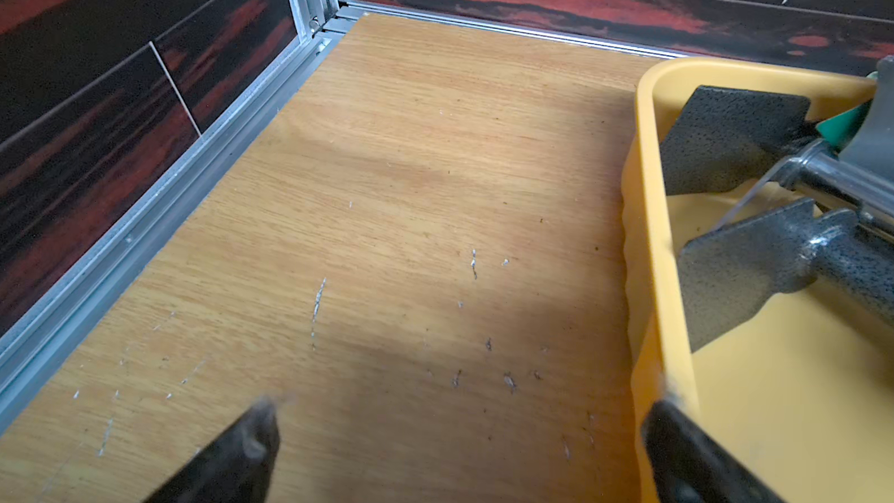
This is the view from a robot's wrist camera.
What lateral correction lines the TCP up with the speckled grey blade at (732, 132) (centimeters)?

From here, 15.3 centimeters to the right.

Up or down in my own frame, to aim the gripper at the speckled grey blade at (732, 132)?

Move the gripper up.

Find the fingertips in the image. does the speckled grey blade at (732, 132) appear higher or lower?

In the image, the speckled grey blade at (732, 132) appears higher than the fingertips.

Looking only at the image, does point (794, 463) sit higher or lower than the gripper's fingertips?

In the image, point (794, 463) appears lower than the gripper's fingertips.

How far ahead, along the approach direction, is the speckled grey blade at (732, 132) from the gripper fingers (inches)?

5.5 inches forward.

